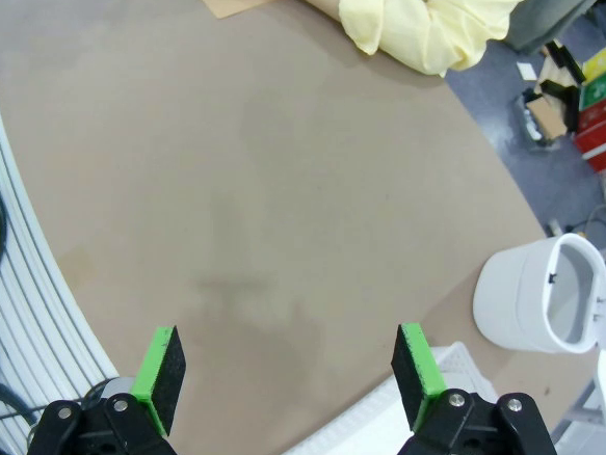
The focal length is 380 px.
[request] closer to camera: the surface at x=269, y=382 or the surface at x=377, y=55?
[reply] the surface at x=269, y=382
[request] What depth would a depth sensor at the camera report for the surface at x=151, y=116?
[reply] 0.434 m
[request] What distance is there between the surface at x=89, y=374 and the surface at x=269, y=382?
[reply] 0.302 m
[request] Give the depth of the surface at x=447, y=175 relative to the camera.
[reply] 0.495 m
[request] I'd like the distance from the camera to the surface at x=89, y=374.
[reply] 0.481 m
